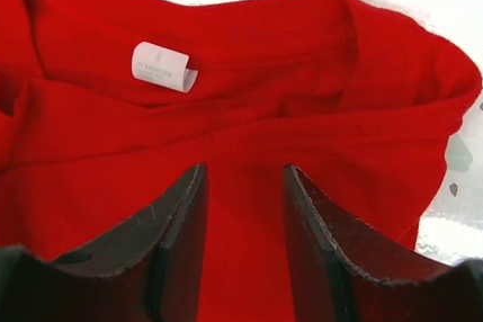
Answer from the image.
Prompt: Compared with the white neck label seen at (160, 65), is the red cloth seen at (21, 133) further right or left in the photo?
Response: Left

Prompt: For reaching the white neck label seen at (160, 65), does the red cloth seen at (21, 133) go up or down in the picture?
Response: Up

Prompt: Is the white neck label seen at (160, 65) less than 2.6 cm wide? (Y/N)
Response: Y

